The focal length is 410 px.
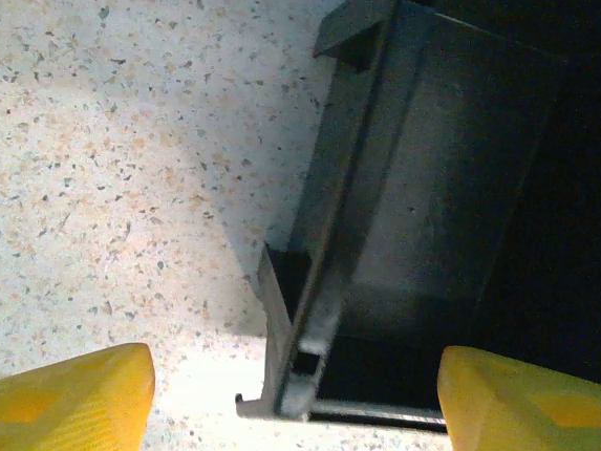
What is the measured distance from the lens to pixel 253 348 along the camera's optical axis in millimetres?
186

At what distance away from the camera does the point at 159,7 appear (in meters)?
0.143

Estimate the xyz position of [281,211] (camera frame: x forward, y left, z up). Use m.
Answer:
(0.172, 0.008, 0.006)

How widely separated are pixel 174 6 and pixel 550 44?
0.494 ft

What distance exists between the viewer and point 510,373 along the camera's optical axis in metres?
0.075

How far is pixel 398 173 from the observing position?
6.87 inches

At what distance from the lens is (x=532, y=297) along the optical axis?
0.559 ft

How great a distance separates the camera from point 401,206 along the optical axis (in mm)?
179

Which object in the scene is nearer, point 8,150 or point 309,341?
point 309,341

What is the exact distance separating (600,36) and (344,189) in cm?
13.6

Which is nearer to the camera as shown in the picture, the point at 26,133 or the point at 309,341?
the point at 309,341

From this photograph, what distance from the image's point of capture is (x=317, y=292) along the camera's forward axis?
9.7 cm

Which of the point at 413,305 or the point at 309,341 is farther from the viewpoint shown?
the point at 413,305

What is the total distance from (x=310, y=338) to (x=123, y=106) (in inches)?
4.37

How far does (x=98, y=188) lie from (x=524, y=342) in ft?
0.599

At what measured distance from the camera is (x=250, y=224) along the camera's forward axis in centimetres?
17.1

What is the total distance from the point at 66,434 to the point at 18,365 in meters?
0.139

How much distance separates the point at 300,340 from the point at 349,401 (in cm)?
6.4

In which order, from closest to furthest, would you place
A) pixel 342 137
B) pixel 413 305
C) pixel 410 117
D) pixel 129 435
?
pixel 129 435, pixel 342 137, pixel 410 117, pixel 413 305

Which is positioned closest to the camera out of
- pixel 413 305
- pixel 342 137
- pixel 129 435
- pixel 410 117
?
pixel 129 435

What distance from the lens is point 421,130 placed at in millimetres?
172

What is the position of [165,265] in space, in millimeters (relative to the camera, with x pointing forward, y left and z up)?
(168, 56, -17)

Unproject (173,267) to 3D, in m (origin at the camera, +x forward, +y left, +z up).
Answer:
(0.169, 0.053, -0.018)
